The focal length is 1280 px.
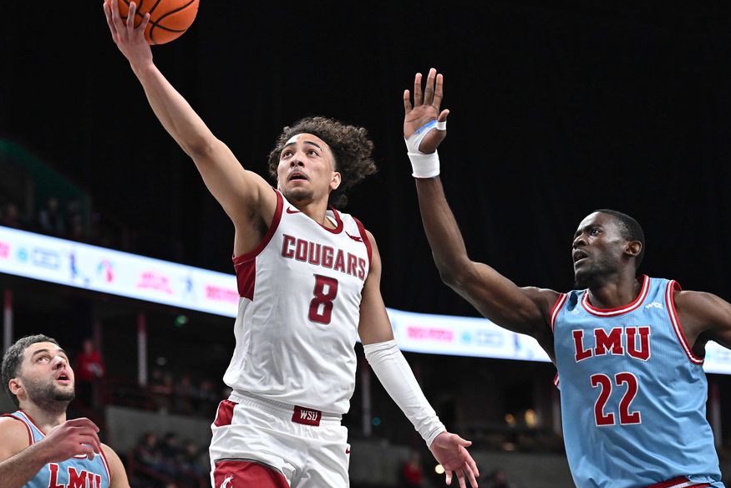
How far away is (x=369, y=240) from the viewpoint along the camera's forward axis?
5.63m

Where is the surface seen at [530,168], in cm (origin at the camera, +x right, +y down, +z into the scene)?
(412, -188, 3205)

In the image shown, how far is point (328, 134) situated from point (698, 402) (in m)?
2.16

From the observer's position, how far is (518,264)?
31696 mm

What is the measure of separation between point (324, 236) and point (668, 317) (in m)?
1.81

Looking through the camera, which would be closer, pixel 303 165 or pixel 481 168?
pixel 303 165

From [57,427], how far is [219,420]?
66cm

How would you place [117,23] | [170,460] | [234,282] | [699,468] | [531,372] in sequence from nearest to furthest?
[117,23]
[699,468]
[170,460]
[234,282]
[531,372]

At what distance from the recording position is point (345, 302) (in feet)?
17.4

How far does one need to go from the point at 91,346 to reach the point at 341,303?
21.1m

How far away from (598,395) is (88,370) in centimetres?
1900

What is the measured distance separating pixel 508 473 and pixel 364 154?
2565cm

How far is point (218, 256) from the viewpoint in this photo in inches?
1113

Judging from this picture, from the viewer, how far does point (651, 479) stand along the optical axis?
582 centimetres

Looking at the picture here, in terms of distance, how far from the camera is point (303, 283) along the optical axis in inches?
203

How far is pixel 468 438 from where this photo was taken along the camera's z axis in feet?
105

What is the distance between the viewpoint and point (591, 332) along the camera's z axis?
607 centimetres

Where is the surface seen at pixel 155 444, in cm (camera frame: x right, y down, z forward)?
(-378, 363, 2305)

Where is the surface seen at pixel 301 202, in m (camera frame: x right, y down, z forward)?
(-0.27, -0.17, 5.41)

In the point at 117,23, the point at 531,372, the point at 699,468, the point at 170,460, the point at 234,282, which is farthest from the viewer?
the point at 531,372

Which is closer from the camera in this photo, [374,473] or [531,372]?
[374,473]

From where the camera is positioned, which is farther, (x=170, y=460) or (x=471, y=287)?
(x=170, y=460)

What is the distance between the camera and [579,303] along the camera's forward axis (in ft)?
20.6
